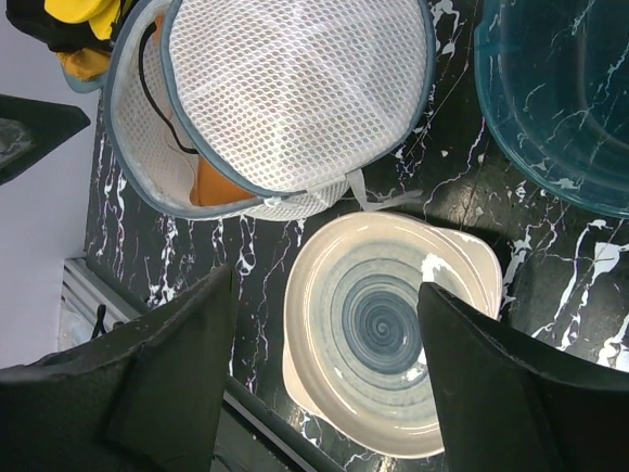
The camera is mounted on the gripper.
<question>Give me the range from the camera to pixel <427, 301>. (Unit: centimeters) Reply in plain English.</question>
<answer>Roughly 13.1 cm from the viewpoint.</answer>
<question>From where this photo was taken, how far away is pixel <440, 29>? (Unit: centimeters) Reply in plain English.</question>
<answer>29.9 cm.</answer>
<question>Pixel <252, 158> — depth? (Unit: centimeters) Reply in plain English.</question>
<answer>24.4 cm from the camera.</answer>
<question>From this vantage point, how far off is pixel <446, 342>? (Unit: centimeters) Reply in plain English.</question>
<answer>The depth is 11.2 cm.</answer>
<question>Compute the depth of pixel <567, 275> in camera coordinates. (Unit: centimeters) Reply in plain English.</question>
<answer>The depth is 25.6 cm.</answer>
<question>Can you tell me which is farther away, pixel <337, 285> or pixel <135, 236>? Reply in plain English.</question>
<answer>My answer is pixel <135, 236>.</answer>
<question>Length of the straight line joining pixel <252, 158> and pixel <337, 285>? (Unit: centimeters) Reply in plain English.</question>
<answer>Estimated: 15.4 cm.</answer>
